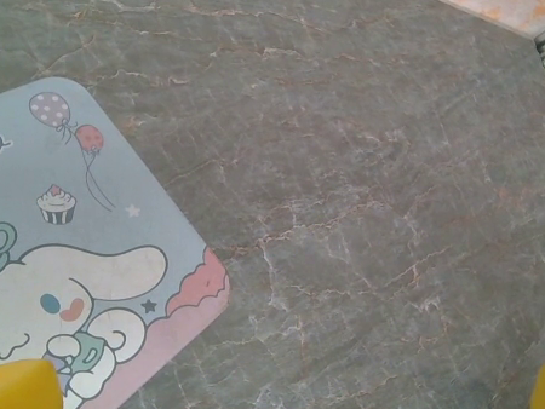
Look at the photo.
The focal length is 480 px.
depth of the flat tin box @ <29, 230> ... 184 mm
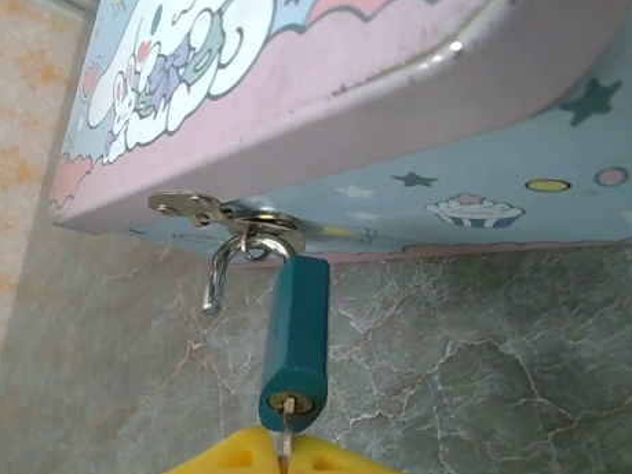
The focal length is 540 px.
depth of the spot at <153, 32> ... 127 mm
